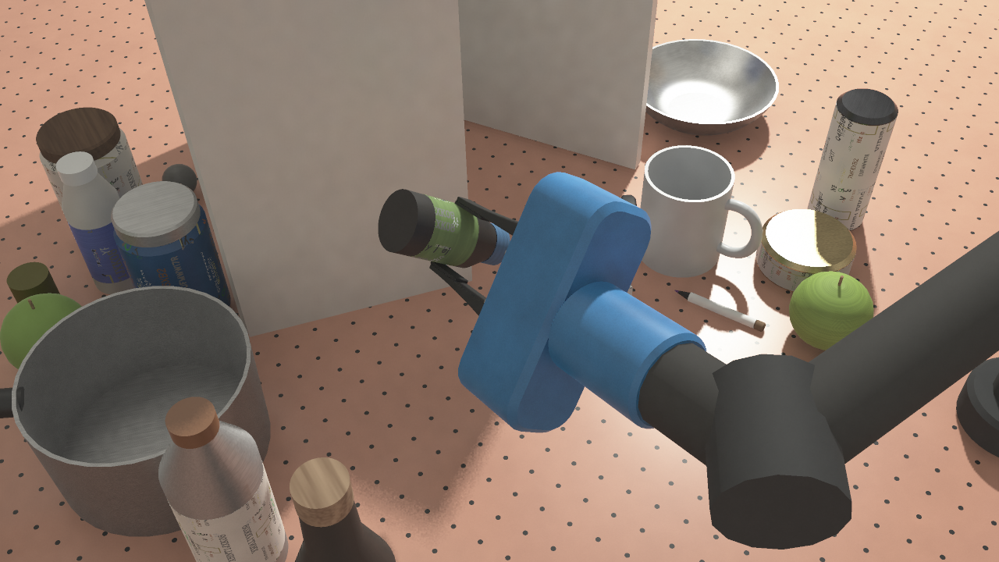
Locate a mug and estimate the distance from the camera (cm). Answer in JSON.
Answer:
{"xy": [691, 222], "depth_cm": 86.5}

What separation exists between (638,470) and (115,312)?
0.431 meters

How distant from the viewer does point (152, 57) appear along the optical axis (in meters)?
1.188

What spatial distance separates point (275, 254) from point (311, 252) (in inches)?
1.14

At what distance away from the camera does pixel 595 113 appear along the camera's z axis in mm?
996

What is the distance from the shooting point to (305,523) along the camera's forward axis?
49.9 centimetres

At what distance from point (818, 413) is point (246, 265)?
19.82 inches

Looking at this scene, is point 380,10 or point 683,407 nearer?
point 683,407

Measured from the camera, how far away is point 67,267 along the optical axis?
3.073 feet

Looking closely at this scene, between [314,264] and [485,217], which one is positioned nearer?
[485,217]

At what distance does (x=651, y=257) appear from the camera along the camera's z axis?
914mm

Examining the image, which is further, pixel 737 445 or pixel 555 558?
pixel 555 558

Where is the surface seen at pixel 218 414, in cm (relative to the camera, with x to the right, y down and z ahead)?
(-19.7, 9.4, 69.4)

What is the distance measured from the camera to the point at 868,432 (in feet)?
1.568

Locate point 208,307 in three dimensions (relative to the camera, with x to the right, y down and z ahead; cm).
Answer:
(-23.0, 2.1, 78.4)

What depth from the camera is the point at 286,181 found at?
77.0cm

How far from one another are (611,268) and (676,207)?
0.290 metres

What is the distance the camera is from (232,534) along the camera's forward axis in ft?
2.127

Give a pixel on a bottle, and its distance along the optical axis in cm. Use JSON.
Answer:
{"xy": [439, 231], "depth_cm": 66.4}
